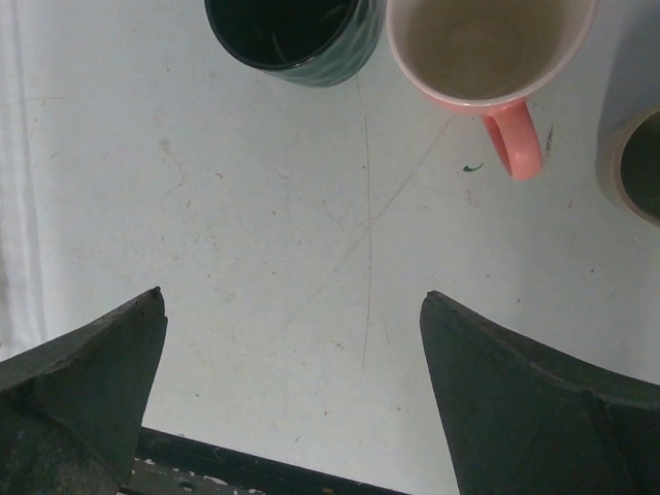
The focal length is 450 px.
Can you tell if the salmon-pink mug at pixel 486,51 is more than 20 inches away from the camera?
=> no
From where this photo was taken, how far away is the point at 33,209 in inches? Digits only.
=> 16.2
How long would a straight line from the point at 521,279 to the dark teal mug at pixel 294,36 be in inches? Digits only.
=> 9.0
Figure out whether the point at 521,279 or the point at 120,409 is nearer the camera.
=> point at 120,409
Taking 20 inches as the threshold, is the dark teal mug at pixel 294,36 beyond it from the camera?
=> no
